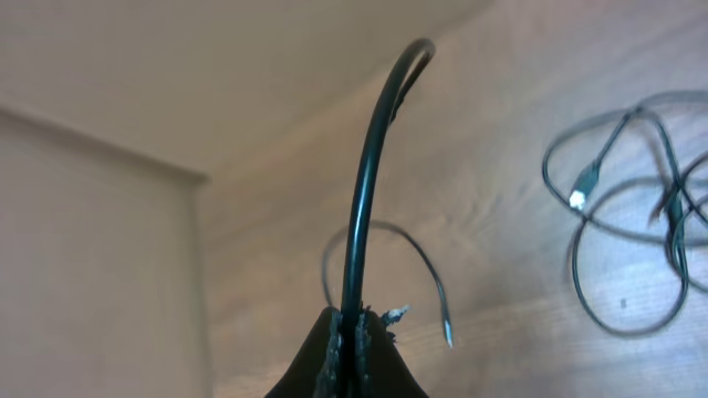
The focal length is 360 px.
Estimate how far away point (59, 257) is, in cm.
52.0
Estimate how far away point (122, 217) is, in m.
0.625
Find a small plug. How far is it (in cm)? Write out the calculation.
Position in the image: (589, 177)
Edge pixels: (571, 207), (597, 162)
Size in pixels = √((597 − 571)² + (207 − 162)²) = 52 px
Real size ≈ 5.5 cm
Distance from the camera = focal length × real size ÷ size in pixels = 360 × 5.5 ÷ 52 = 38.1 cm
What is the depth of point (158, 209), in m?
0.692
